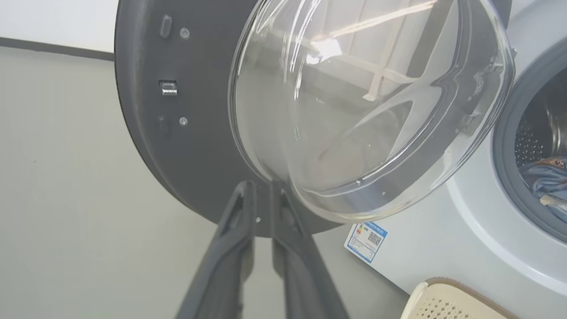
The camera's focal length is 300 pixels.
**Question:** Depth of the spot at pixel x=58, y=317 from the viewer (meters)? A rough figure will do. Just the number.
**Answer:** 0.45

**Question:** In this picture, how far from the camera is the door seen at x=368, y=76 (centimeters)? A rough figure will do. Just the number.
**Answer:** 23

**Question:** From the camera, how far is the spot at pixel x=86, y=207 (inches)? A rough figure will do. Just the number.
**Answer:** 24

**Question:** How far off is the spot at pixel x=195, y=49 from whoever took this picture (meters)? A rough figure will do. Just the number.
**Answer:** 0.22

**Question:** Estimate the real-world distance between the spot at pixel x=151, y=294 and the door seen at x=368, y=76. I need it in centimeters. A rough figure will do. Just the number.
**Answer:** 50

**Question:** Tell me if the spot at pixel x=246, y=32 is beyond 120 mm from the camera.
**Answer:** yep

